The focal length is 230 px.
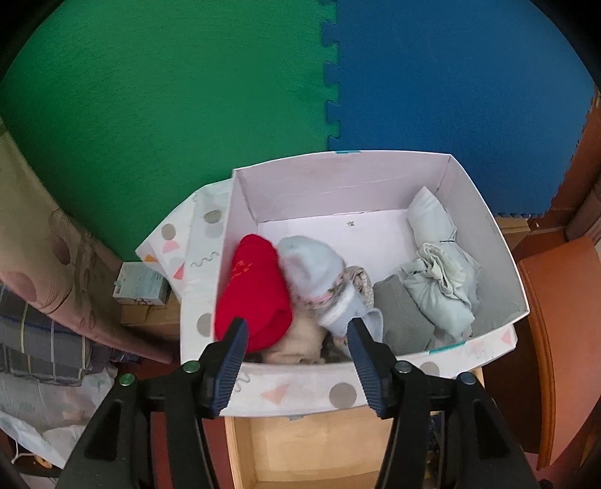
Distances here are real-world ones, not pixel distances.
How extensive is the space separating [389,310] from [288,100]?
349mm

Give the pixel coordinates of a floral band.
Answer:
[326,297]

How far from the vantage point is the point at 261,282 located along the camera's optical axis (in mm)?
173

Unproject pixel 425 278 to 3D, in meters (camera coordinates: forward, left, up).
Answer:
(0.224, -0.140, -0.022)

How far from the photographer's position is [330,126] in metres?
0.36

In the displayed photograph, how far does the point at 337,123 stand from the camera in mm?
361

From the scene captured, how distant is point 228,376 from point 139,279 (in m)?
0.64

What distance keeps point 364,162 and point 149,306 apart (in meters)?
0.64

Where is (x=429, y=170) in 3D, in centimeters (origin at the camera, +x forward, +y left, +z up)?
(26.6, -18.3, 12.3)

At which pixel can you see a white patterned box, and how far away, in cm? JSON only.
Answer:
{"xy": [301, 389], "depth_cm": 23.3}

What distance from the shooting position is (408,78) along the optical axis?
0.27 meters

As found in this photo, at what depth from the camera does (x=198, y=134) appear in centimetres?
34.8

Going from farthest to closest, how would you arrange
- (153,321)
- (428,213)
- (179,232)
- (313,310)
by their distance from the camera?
1. (153,321)
2. (179,232)
3. (428,213)
4. (313,310)

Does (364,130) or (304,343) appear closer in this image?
(304,343)

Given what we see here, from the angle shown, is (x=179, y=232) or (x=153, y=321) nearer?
(x=179, y=232)

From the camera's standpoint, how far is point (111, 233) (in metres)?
0.49

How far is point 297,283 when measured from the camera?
162 mm

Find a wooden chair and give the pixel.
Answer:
[556, 320]

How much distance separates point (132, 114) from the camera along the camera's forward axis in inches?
10.86

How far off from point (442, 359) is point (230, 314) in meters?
0.25
